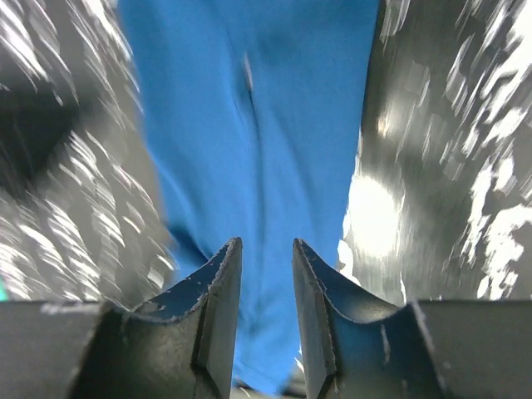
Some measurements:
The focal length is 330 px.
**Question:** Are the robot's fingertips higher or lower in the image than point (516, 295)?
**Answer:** higher

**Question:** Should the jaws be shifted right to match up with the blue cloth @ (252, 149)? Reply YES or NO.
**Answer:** NO

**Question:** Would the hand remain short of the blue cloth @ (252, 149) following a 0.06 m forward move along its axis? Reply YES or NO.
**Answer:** YES

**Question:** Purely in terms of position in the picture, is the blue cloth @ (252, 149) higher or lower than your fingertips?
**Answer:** higher

